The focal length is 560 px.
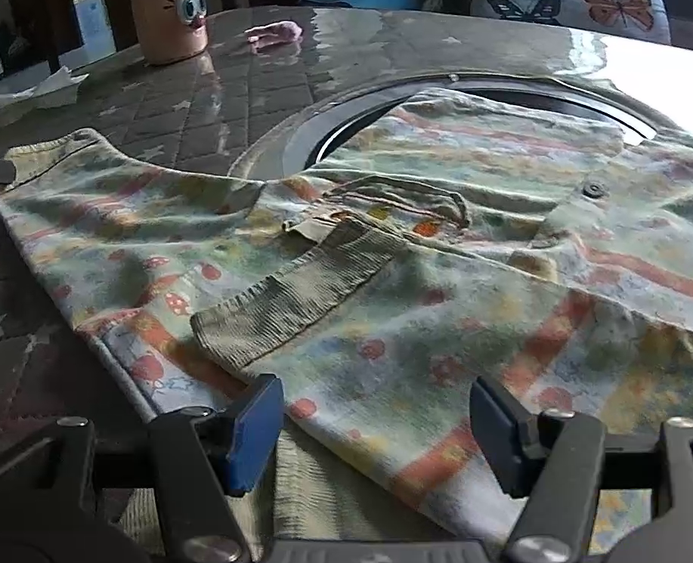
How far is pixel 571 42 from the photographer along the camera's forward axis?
525 millimetres

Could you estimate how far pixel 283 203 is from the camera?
299mm

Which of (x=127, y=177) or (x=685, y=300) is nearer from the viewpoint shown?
(x=685, y=300)

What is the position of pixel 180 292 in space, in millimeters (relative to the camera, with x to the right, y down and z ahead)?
(-74, 5, 244)

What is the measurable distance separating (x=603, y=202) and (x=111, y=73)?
58.2 centimetres

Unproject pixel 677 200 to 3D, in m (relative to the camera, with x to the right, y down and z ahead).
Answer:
(0.182, -0.043, 0.269)

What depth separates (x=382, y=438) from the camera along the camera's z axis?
164 mm

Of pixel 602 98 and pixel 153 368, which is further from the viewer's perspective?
pixel 602 98

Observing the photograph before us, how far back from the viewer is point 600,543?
0.131 metres

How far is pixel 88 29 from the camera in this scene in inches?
159.52

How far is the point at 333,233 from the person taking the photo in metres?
0.258

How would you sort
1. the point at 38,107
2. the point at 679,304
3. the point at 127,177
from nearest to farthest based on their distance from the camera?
the point at 679,304 → the point at 127,177 → the point at 38,107

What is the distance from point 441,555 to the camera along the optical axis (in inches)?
2.25

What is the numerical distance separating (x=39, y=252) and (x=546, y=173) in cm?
30.4

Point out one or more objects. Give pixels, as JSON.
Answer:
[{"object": "round turntable ring", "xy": [300, 126]}]

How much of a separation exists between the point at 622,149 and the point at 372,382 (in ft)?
0.831

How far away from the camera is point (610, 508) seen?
14.1 centimetres

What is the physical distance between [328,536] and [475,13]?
1.662 meters
